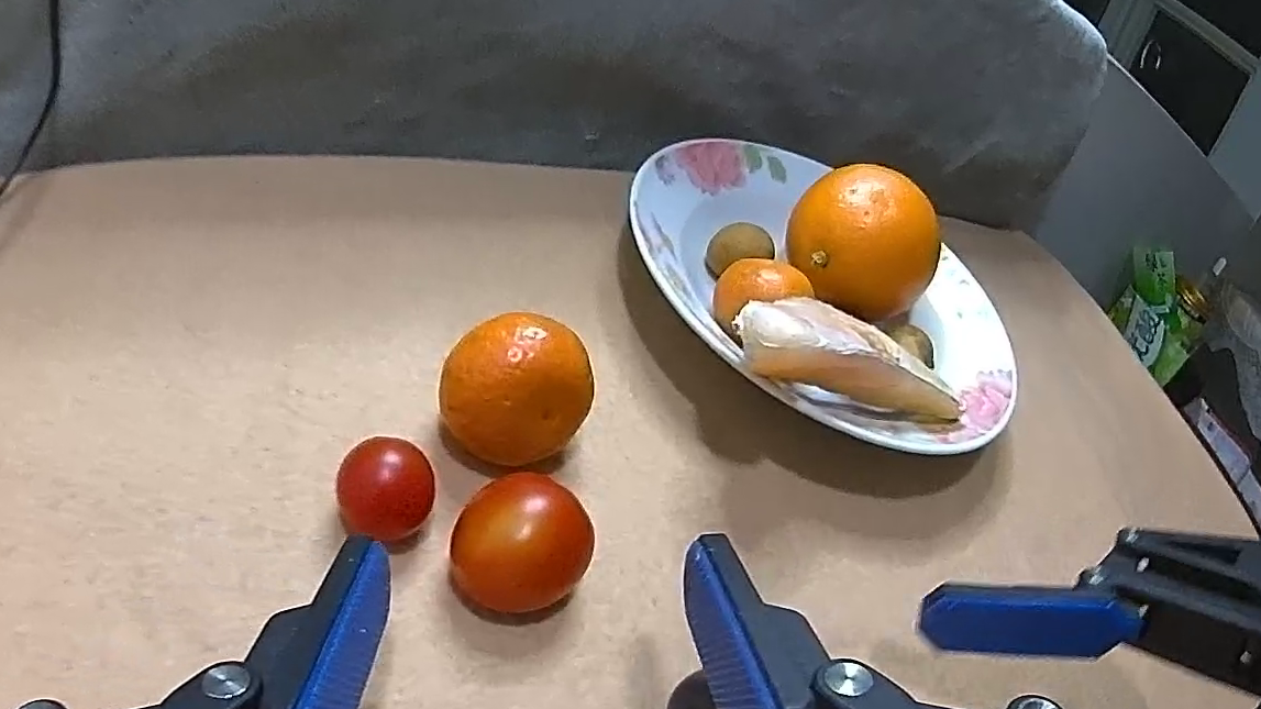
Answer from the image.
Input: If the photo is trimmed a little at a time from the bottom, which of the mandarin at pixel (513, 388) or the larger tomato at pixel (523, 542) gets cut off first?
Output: the larger tomato
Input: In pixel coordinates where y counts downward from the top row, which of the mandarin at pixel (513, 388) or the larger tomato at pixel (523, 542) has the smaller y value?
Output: the mandarin
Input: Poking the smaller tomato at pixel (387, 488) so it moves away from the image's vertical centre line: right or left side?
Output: right
